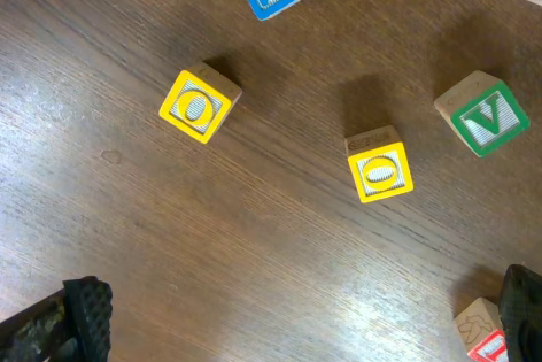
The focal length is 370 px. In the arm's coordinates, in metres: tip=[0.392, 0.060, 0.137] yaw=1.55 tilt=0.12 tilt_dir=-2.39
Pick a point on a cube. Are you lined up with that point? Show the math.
Cube: pixel (376, 149)
Spot straight below the gripper: (311, 133)
Error right in the image ≈ 0.036 m
Error up in the image ≈ 0.002 m
Image right, in the arm's axes = (cos(yaw), sin(yaw)) = (cos(1.55), sin(1.55)) = (0.021, 1.000)
Image up, in the arm's axes = (-sin(yaw), cos(yaw)) = (-1.000, 0.021)
Move = error right × image right + error up × image up = 0.036 × (0.021, 1.000) + 0.002 × (-1.000, 0.021) = (-0.001, 0.036) m
Goal = tip + move = (0.392, 0.060) + (-0.001, 0.036) = (0.391, 0.096) m
Distance to move = √((-0.001)² + 0.036²) = 0.036 m
Lined up (within 0.02 m)? 0.036 ≥ 0.02, so no
